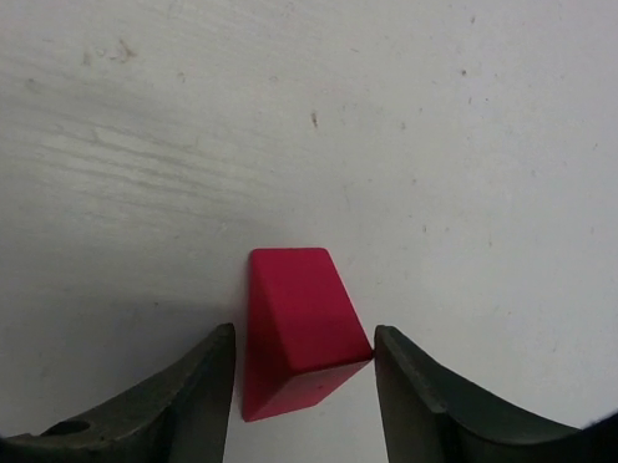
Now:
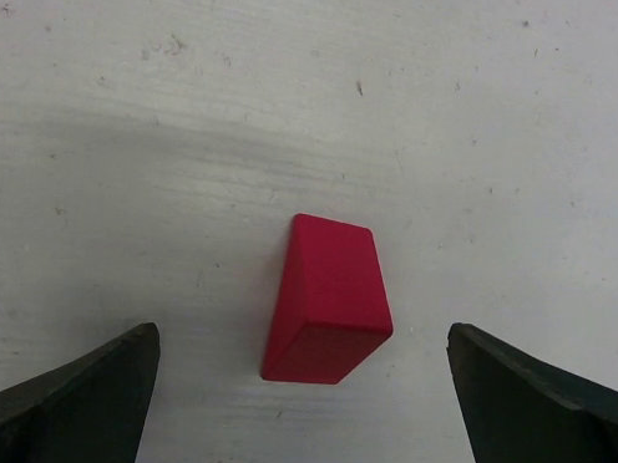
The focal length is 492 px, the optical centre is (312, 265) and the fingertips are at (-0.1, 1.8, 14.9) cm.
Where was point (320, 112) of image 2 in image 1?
[275, 142]
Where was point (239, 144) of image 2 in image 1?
[189, 171]
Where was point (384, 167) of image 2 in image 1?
[333, 202]
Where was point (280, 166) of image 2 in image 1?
[232, 196]
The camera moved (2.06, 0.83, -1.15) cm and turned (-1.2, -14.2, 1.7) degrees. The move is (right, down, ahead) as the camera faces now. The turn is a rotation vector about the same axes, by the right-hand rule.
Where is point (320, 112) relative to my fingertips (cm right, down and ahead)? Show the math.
In image 1: (275, 142)
Lens distortion: small
Corrected for the turn = (275, 142) rotated by (1.2, 14.2, -1.7) degrees = (394, 129)
Parallax in x = 394 - 320 = 74 px
Pixels from centre = 394 - 312 = 82 px
Depth = (focal length × move right - pixels from centre × move ahead) / parallax = (492 × 2.06 - 82 × (-1.15)) / 74 = (1013.52 - (-94.3)) / 74 = 1107.82 / 74 = 15.0 cm
Right of the camera = (x - centre x) × depth / focal length = (320 - 312) × 15.0 / 492 = 0.2 cm
Down from the camera = (y - centre y) × depth / focal length = (112 - 265) × 15.0 / 492 = -4.7 cm
From the fingertips = (right, down, depth) - fingertips = (0.2, -4.7, 15.0) - (-0.1, 1.8, 14.9) = (0.3, -6.5, 0.1) cm
Would the fingertips close on that exact spot? no
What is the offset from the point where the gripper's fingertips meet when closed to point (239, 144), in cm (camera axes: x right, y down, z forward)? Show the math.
In image 1: (189, 171)
Lens distortion: small
Corrected for the turn = (189, 171) rotated by (1.2, 14.2, -1.7) degrees = (310, 165)
Parallax in x = 310 - 239 = 71 px
Pixels from centre = 310 - 312 = -2 px
Depth = (focal length × move right - pixels from centre × move ahead) / parallax = (492 × 2.06 - (-2) × (-1.15)) / 71 = (1013.52 - 2.3) / 71 = 1011.22 / 71 = 14.2 cm
Right of the camera = (x - centre x) × depth / focal length = (239 - 312) × 14.2 / 492 = -2.1 cm
Down from the camera = (y - centre y) × depth / focal length = (144 - 265) × 14.2 / 492 = -3.5 cm
From the fingertips = (right, down, depth) - fingertips = (-2.1, -3.5, 14.2) - (-0.1, 1.8, 14.9) = (-2.0, -5.3, -0.7) cm
Would the fingertips close on that exact spot? no
